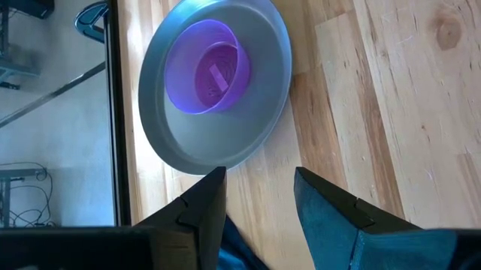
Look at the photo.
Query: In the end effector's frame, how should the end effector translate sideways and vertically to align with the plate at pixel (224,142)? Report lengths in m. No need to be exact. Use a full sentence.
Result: To line the gripper up with the plate at pixel (224,142) in its own frame, it should move 0.04 m to the left and 0.07 m down.
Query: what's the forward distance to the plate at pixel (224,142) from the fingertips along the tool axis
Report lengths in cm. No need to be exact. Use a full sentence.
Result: The along-axis distance from the fingertips to the plate at pixel (224,142) works out to 21 cm.
